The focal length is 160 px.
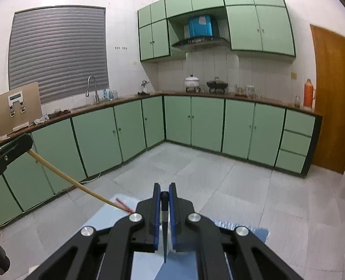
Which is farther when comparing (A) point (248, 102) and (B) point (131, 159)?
(B) point (131, 159)

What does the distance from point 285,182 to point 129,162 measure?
1944mm

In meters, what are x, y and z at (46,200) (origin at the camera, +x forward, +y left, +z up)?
(1.117, 1.319, -0.611)

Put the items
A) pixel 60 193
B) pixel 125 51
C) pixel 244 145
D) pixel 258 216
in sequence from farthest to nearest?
pixel 125 51, pixel 244 145, pixel 60 193, pixel 258 216

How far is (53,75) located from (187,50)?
2.00 metres

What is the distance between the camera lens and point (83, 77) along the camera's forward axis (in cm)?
172.4

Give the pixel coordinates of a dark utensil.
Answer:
[164,227]

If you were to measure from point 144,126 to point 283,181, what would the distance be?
189.2 cm

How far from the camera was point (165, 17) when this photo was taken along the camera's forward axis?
1.82m

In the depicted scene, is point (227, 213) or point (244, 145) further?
point (244, 145)

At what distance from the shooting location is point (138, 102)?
1905 millimetres

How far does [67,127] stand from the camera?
124.6 cm

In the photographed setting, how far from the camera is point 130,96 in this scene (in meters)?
2.04

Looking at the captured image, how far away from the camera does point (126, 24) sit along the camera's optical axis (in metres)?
1.98

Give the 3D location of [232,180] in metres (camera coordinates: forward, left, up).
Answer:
(1.502, -0.637, -0.417)

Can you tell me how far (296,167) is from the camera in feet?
4.49

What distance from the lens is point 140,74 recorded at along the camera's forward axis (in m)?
2.51

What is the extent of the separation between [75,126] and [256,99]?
1.97 metres
